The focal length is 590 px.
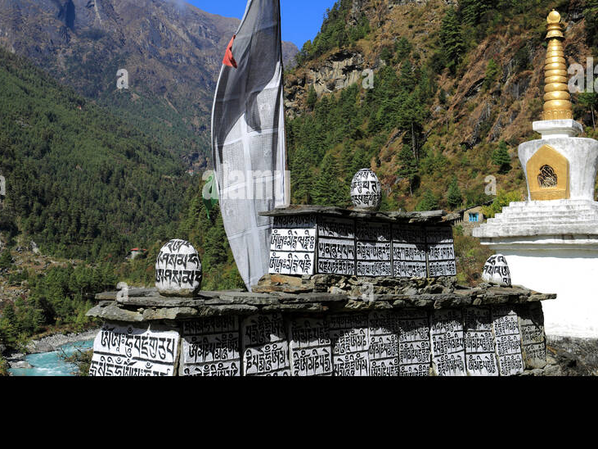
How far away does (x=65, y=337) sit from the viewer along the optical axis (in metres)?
51.7

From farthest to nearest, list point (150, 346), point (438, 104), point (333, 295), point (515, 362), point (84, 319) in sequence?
point (438, 104)
point (84, 319)
point (515, 362)
point (333, 295)
point (150, 346)

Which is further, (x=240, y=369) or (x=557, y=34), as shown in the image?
(x=557, y=34)

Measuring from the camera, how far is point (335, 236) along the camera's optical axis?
302 inches

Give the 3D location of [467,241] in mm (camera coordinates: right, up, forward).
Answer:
(9484, -955, 34528)

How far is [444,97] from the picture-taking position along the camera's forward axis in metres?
63.1

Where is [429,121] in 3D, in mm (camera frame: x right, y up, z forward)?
(13380, 10663, 62840)

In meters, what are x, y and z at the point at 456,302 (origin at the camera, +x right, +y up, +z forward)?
(2.14, -1.07, 8.31)

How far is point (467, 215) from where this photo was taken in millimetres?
42605

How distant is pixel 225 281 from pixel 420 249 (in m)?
30.0

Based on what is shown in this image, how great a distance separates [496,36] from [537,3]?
15.1 ft

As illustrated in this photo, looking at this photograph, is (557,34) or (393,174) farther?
(393,174)

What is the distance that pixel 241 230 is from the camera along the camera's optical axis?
11.8m

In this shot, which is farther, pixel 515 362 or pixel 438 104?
pixel 438 104

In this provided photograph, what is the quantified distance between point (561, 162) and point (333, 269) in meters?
7.00

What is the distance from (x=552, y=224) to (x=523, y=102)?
1685 inches

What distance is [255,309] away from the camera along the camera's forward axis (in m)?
6.14

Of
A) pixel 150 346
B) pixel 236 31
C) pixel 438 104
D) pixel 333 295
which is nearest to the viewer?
pixel 150 346

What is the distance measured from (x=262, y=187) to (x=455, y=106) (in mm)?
52421

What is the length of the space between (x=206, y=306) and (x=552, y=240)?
793 centimetres

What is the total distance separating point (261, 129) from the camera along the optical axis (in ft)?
38.8

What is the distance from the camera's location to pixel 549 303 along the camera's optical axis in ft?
38.1

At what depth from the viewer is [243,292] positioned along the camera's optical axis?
24.6 ft
